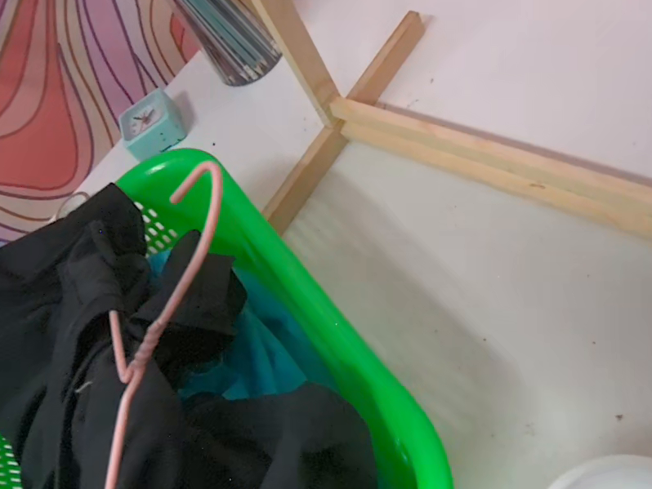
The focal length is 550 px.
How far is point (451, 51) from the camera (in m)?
0.535
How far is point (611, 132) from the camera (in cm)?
42.9
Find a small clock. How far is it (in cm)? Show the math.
Location: (148, 123)
Edge pixels: (124, 139), (178, 112)
Size in pixels = sqrt((178 - 124)^2 + (139 - 112)^2) = 60 px
Physical size ≈ 6.9 cm
Depth = focal length * physical size / size in pixels = 550 * 6.9 / 60 = 63.2 cm
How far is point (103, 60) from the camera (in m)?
0.673
